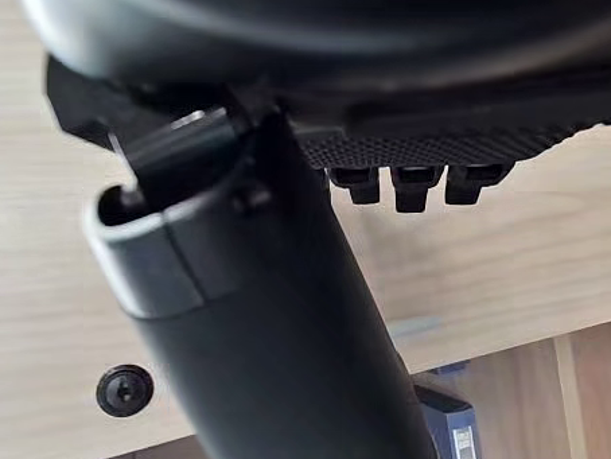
camera proximity the surface at (32, 142) vs the surface at (530, 273): the surface at (32, 142)
the surface at (81, 298) z-depth: 0.21 metres
the surface at (455, 35)-the surface at (528, 261) closer to camera: the surface at (455, 35)
the surface at (31, 65) camera range: 0.22 metres
estimated 3D distance, the surface at (31, 65) to the surface at (528, 261): 0.32 metres
Euclidean distance the surface at (32, 142) to the surface at (455, 35): 0.22 metres
